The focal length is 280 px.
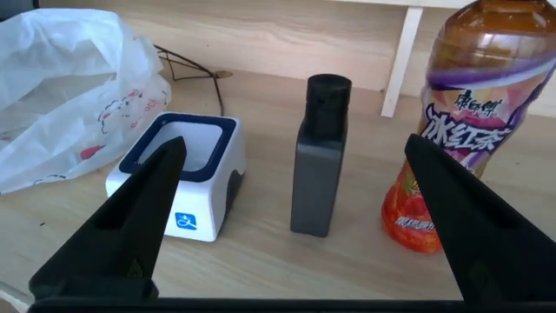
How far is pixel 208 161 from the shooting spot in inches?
9.61

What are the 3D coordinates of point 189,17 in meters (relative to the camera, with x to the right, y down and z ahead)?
(-0.181, -0.289, 0.592)

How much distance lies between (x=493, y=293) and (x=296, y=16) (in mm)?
524

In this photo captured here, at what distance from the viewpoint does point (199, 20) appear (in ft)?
1.926

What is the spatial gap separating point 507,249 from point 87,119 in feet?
1.263

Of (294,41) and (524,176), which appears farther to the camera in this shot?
(294,41)

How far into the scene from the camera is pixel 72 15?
44.3cm

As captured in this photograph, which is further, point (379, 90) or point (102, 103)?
point (379, 90)

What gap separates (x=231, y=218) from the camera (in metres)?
0.274

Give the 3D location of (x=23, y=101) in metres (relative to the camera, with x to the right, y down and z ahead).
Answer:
(-0.405, -0.086, 0.452)

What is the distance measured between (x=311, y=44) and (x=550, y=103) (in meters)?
0.382

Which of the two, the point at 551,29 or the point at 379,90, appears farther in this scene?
the point at 379,90

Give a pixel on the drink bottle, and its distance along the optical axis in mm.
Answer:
(460,130), 170 mm

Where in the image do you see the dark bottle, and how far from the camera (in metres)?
(320, 165), 0.199 metres

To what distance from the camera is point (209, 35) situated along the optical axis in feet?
1.958

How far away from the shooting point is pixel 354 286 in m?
0.219

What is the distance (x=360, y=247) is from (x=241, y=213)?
11.5 centimetres

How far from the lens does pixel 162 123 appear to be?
292 mm

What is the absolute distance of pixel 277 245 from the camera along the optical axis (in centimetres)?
25.0
